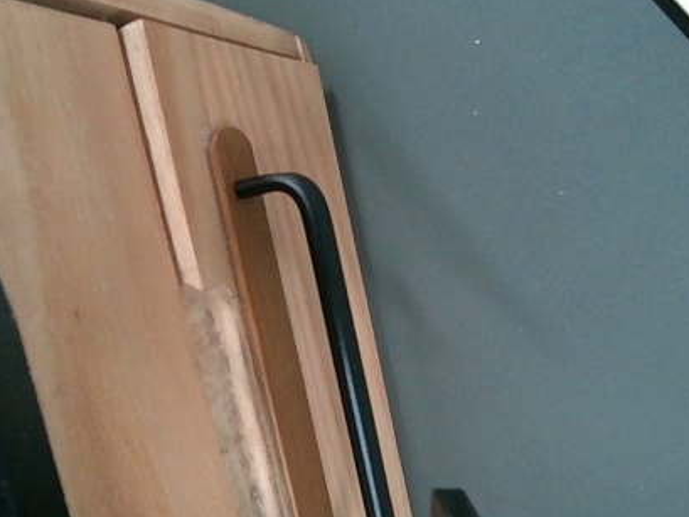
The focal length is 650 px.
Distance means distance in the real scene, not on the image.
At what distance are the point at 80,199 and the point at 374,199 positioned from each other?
0.210 m

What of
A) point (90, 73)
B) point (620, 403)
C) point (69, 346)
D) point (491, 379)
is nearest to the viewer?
point (69, 346)

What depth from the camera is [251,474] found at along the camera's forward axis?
0.799ft

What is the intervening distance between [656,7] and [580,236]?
108 mm

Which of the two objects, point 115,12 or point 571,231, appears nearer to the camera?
point 115,12

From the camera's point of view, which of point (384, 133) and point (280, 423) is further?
point (384, 133)

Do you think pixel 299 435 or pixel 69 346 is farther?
pixel 299 435

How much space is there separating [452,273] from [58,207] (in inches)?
9.20

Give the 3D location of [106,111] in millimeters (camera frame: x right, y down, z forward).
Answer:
(-76, -47, 202)

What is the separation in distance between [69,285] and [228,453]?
0.094 metres

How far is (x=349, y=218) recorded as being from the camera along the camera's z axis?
37.9 cm

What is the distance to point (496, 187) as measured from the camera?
0.347m

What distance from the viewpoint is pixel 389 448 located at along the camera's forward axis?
1.215ft

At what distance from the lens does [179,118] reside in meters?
0.228

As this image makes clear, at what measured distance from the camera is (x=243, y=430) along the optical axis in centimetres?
24.3

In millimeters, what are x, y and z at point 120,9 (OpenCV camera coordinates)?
(-76, -84, 214)

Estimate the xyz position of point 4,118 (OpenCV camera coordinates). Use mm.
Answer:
(-90, -37, 163)

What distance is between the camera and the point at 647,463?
34.3cm

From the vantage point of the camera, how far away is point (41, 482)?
0.371ft

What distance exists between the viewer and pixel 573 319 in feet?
1.129

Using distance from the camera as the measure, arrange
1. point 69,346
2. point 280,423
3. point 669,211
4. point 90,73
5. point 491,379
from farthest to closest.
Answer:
point 491,379
point 669,211
point 280,423
point 90,73
point 69,346

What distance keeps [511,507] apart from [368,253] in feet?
0.542

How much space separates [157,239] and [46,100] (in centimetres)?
5.8
